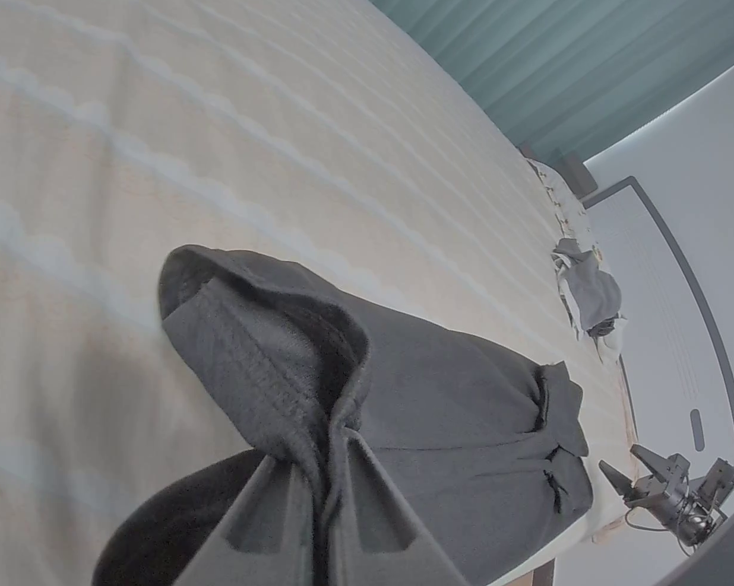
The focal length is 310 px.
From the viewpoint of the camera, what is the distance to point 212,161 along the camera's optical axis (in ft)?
0.53

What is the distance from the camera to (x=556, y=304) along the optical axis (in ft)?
2.00

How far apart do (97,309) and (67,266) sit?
0.02 m

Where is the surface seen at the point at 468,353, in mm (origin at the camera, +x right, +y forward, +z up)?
(86, 258, -51)

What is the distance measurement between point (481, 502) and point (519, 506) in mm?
73

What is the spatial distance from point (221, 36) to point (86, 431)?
1.053ft

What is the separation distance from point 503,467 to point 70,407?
30.4 cm

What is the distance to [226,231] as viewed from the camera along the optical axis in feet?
0.50

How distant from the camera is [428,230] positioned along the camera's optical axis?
0.31 metres

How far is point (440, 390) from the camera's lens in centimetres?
22.6

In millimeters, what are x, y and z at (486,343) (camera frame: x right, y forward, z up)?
(115, 292, -49)

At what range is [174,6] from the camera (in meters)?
0.18

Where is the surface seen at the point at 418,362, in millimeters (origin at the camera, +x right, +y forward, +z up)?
(37, 219, -49)

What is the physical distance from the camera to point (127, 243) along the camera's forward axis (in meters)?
0.11

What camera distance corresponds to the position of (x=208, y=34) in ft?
0.65

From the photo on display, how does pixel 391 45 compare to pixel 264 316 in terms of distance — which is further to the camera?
pixel 391 45

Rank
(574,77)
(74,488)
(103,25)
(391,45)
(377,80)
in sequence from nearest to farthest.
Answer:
(74,488) < (103,25) < (377,80) < (391,45) < (574,77)

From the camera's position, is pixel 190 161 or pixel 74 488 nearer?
pixel 74 488

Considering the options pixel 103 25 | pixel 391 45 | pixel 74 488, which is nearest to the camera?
pixel 74 488

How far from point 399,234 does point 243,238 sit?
0.484 ft

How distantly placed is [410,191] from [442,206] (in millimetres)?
63

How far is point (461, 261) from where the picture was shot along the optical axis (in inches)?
13.27

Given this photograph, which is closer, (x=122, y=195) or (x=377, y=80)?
(x=122, y=195)
